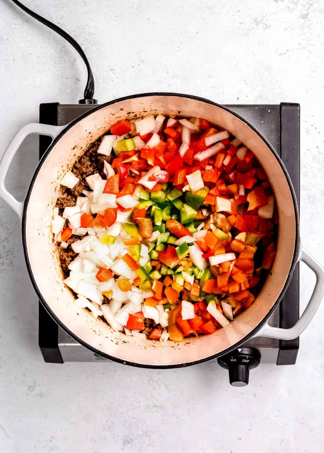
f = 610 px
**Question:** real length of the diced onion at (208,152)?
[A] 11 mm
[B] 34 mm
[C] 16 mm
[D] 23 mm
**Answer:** B

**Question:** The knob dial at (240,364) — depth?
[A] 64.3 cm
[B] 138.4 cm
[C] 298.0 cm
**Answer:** A

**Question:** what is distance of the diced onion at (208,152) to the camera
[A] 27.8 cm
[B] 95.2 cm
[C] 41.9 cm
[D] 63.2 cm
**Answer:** D

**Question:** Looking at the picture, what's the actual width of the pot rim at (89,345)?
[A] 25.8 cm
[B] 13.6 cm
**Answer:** A

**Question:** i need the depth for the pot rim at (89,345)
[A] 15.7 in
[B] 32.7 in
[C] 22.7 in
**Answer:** C

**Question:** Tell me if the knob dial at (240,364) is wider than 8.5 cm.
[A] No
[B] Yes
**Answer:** A

